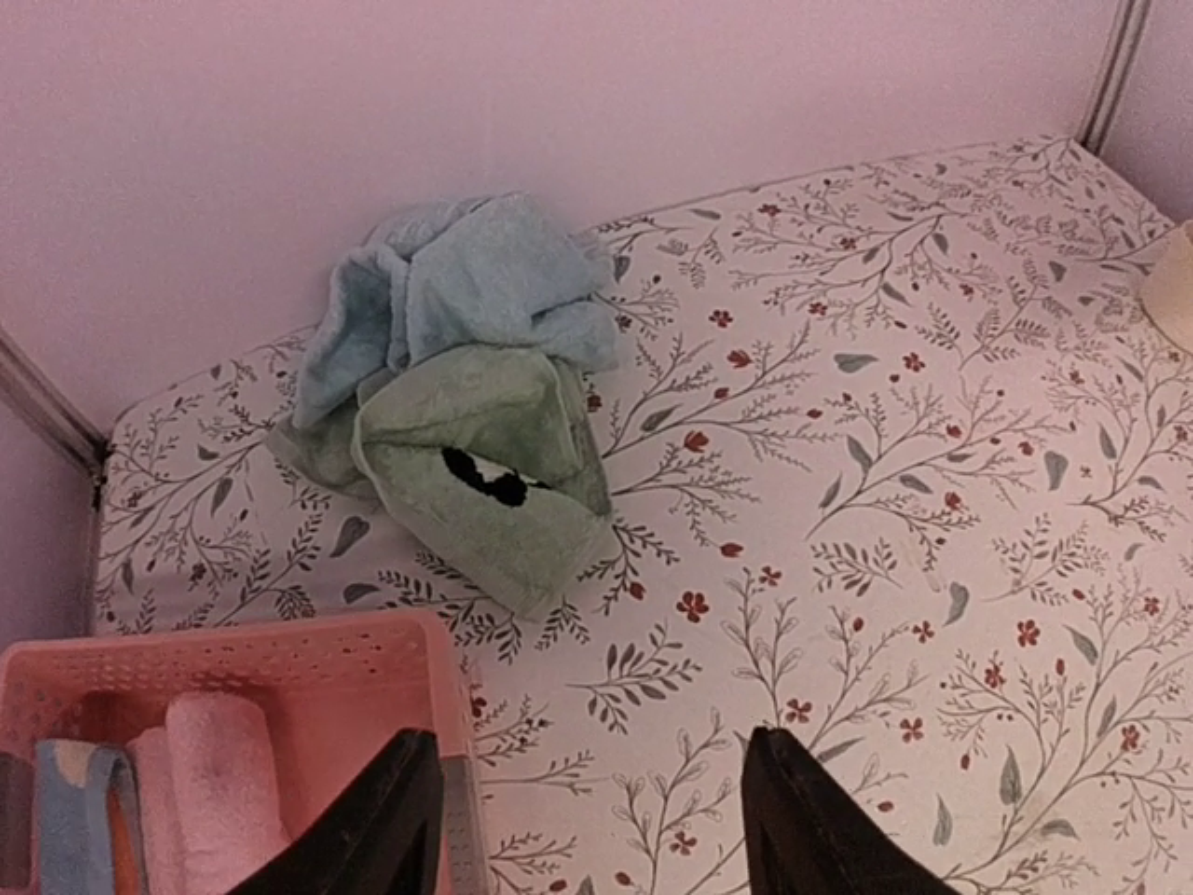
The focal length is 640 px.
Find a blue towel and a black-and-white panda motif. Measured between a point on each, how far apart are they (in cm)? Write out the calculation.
Blue towel: pixel (470, 271), depth: about 34.8 cm
Black-and-white panda motif: pixel (498, 483), depth: about 32.9 cm
Difference across the image: about 12.0 cm
Depth difference = 34.8 - 32.9 = 1.9 cm
Total distance = sqrt(difference across the image^2 + depth difference^2) = sqrt(12.0^2 + 1.9^2) = 12.1 cm
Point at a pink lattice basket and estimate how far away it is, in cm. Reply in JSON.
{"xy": [338, 685], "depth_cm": 30.5}
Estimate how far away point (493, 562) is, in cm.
31.7
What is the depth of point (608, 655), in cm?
31.6
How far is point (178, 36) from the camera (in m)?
0.276
